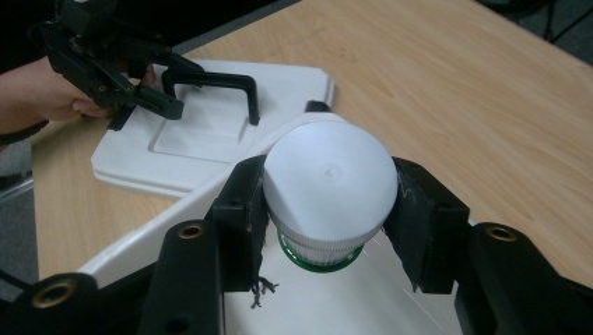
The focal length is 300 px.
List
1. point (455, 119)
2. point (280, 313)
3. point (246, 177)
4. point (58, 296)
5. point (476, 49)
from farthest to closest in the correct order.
point (476, 49) > point (455, 119) > point (280, 313) > point (246, 177) > point (58, 296)

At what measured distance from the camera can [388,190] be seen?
88mm

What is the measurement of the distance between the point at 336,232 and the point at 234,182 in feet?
0.103

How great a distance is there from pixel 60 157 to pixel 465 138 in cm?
44.7

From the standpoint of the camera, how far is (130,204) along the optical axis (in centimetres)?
30.8

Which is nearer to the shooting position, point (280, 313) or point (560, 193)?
point (280, 313)

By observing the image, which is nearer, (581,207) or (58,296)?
(58,296)

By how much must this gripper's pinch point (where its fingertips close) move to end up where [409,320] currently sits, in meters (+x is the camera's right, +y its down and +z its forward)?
(0.077, 0.107, 0.116)

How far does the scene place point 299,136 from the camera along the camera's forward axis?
0.315 ft

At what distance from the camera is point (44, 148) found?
360 millimetres

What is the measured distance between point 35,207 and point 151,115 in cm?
15.6

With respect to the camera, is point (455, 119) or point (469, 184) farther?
point (455, 119)

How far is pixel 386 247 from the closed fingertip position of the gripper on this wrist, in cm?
14.5

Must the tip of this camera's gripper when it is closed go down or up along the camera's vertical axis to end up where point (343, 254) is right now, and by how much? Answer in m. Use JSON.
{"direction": "down", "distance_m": 0.019}

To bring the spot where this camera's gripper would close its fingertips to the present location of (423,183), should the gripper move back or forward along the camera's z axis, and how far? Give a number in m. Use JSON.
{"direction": "back", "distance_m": 0.029}

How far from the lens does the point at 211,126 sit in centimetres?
32.3

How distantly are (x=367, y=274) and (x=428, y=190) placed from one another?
0.188 metres

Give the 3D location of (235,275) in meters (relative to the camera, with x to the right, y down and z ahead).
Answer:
(-0.015, 0.027, 0.077)

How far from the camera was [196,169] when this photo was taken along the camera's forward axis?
293 millimetres

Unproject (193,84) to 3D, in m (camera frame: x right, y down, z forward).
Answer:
(-0.105, -0.087, 0.313)

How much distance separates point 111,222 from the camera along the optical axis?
0.987ft

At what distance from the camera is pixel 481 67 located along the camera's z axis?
0.351 m

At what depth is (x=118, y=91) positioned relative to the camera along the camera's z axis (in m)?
0.283

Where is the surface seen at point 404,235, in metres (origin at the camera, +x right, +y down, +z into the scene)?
(0.031, 0.019, 0.086)

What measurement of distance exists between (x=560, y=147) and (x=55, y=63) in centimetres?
48.2

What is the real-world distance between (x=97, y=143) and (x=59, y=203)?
3.05 inches

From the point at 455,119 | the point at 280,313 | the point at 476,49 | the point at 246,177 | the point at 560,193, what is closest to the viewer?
the point at 246,177
